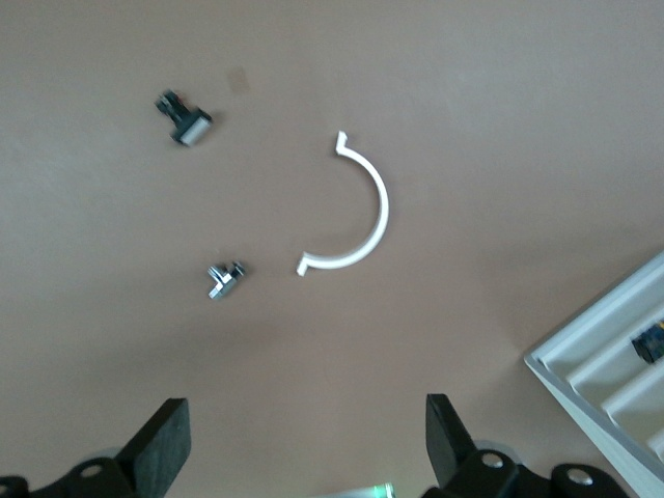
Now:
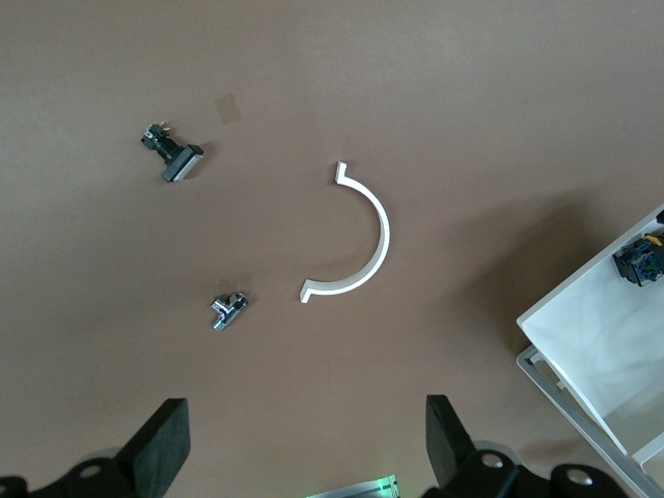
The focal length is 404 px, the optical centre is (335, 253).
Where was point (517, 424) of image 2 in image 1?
[526, 434]
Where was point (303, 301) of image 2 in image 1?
[300, 274]
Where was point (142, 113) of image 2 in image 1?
[158, 81]
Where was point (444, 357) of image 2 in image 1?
[445, 348]
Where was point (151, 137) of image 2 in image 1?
[166, 103]
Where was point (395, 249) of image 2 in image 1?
[394, 225]
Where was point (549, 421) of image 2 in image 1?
[562, 434]
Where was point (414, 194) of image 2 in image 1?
[414, 170]
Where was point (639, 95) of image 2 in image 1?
[642, 81]
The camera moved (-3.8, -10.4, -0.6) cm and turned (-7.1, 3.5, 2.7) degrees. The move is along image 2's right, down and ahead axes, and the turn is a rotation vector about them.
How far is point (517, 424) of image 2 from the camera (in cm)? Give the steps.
Same point in image 1: (526, 434)
Lens distortion: small
Without the rotation = (526, 434) rotated by (7.1, -3.5, -2.7) degrees = (496, 365)
Disparity in y = 365 - 424 = -59 px
Pixels from centre = 365 - 253 = 112 px
Depth = (focal length * move down - pixels from centre * move ahead) / disparity = (404 * (-10.4) - 112 * (-0.6)) / (-59) = (-4201.6 - (-67.2)) / (-59) = -4134.4 / (-59) = 70.1 cm
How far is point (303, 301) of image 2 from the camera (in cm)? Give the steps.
Same point in image 1: (300, 274)
Lens distortion: small
Without the rotation = (300, 274) rotated by (7.1, -3.5, -2.7) degrees = (275, 226)
Disparity in y = 226 - 301 = -75 px
Pixels from centre = 226 - 253 = -27 px
Depth = (focal length * move down - pixels from centre * move ahead) / disparity = (404 * (-10.4) - (-27) * (-0.6)) / (-75) = (-4201.6 - 16.2) / (-75) = -4217.8 / (-75) = 56.2 cm
